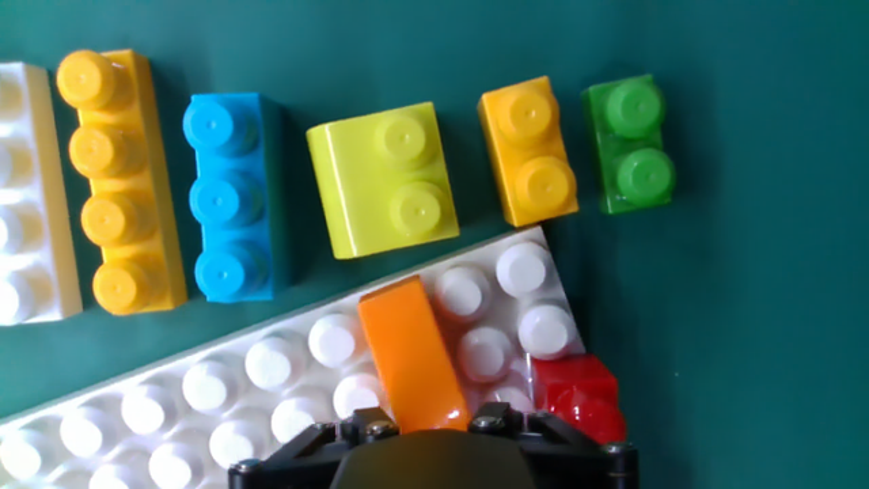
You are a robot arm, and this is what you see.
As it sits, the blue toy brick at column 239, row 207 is 2.2 in tall.
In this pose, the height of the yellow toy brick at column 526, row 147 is 2.2 in.
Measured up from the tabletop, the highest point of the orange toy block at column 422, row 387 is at 2.4 in.
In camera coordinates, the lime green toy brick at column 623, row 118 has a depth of 11.2 in.
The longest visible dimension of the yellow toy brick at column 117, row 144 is 4.8 in.
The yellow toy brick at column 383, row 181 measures 2.4 in across.
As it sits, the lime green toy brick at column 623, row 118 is 1.5 in tall.
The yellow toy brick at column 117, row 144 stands 1.5 in high.
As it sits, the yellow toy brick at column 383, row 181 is 2.3 in tall.
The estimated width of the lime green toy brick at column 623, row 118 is 1.2 in.
